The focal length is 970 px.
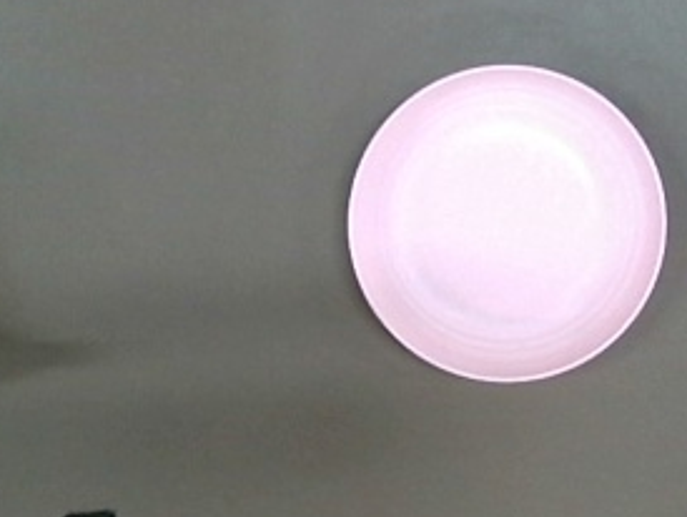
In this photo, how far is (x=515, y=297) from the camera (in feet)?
2.014

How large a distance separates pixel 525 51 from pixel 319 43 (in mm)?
130

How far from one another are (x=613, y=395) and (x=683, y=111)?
0.188 metres

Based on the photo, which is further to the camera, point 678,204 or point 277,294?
point 277,294

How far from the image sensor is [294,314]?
641 mm

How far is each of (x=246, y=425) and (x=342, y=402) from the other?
0.064m

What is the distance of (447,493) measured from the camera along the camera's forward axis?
2.117 feet

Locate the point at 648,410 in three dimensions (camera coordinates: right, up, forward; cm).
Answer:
(19.7, -9.8, 62.0)

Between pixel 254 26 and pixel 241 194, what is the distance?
107mm

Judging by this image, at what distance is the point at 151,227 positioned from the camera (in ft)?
2.116

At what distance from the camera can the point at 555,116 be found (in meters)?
0.592

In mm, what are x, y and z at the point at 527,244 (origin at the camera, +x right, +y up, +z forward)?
(117, 9, 609)

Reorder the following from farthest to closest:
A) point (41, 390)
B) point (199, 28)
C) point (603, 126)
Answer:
1. point (41, 390)
2. point (199, 28)
3. point (603, 126)

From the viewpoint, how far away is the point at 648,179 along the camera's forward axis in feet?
1.909

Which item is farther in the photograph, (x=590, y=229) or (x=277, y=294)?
(x=277, y=294)

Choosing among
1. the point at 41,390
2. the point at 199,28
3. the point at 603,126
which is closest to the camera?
the point at 603,126

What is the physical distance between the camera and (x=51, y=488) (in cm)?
67.9

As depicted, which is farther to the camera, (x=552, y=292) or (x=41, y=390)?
(x=41, y=390)

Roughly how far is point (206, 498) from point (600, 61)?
38.2cm

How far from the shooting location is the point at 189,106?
0.631 meters

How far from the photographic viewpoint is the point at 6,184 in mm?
654

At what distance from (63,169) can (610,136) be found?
13.74 inches

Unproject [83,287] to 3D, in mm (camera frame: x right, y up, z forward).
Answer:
(-165, -17, 656)
